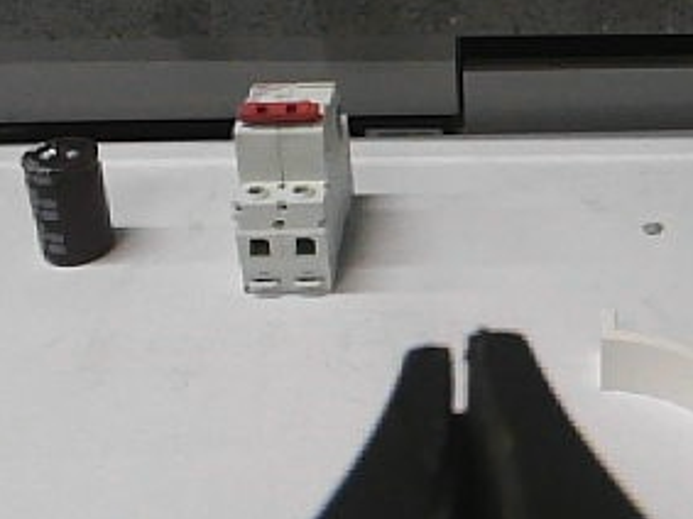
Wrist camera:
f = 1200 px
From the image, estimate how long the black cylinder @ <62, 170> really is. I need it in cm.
around 5.3 cm
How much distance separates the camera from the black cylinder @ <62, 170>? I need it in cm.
around 48.7 cm
